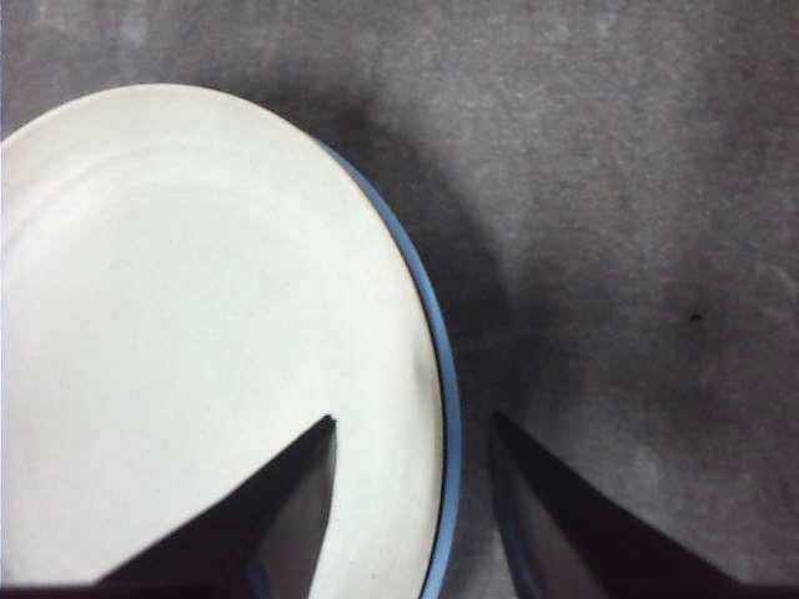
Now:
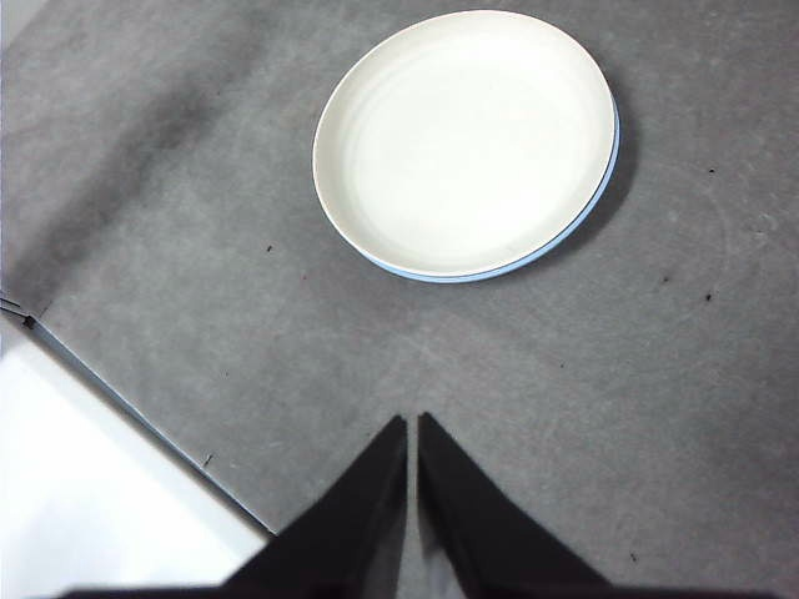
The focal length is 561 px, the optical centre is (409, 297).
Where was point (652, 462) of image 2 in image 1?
out of view
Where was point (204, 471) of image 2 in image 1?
out of view
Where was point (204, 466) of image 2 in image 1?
out of view
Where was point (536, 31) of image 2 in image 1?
[199, 106]
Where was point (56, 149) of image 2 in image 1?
out of view
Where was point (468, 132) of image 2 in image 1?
[171, 353]
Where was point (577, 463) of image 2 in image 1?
out of view
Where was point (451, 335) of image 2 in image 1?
out of view
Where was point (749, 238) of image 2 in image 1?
out of view
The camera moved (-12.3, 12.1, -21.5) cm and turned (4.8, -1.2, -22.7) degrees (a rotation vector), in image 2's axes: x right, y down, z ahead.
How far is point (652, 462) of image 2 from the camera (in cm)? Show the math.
In image 1: out of view, so can't triangulate
Estimated depth ≈ 30.1 cm
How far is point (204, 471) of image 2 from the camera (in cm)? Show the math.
In image 1: out of view, so can't triangulate
Estimated depth ≈ 38.0 cm
